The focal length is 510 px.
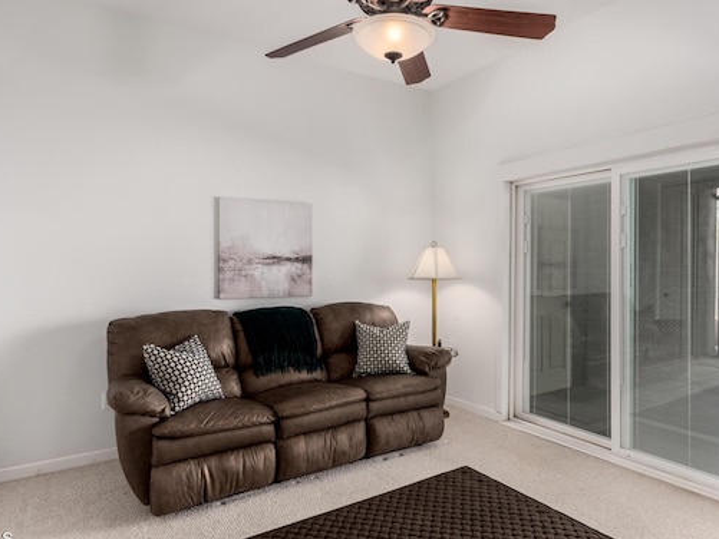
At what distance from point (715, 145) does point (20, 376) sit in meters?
4.48

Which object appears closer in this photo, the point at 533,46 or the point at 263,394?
the point at 263,394

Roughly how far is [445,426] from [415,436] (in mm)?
710

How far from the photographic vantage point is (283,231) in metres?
4.26

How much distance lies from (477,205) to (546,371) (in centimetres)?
156

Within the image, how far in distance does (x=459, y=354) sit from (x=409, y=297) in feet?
2.38

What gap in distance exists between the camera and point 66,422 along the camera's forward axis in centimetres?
345

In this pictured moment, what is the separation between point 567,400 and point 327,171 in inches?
108

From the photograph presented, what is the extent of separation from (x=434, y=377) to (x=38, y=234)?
9.40ft

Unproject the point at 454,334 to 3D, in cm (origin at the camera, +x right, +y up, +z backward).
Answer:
(90, -62, -487)

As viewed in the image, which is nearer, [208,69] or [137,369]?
[137,369]

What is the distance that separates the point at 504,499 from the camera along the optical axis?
8.19 ft

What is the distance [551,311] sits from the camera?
13.6ft

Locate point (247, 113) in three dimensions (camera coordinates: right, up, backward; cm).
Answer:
(-90, 126, -413)

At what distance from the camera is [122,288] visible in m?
3.62

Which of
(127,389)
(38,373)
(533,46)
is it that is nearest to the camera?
(127,389)

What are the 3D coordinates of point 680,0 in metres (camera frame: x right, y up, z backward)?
(1.95, 1.63, -3.03)

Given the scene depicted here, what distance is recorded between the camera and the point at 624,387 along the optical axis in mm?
3509

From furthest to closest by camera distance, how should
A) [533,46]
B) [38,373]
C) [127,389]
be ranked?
[533,46], [38,373], [127,389]

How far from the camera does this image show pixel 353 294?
4.67 meters

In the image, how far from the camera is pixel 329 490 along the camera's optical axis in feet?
10.1

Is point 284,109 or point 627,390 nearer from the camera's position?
point 627,390

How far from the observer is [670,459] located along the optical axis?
3.24m
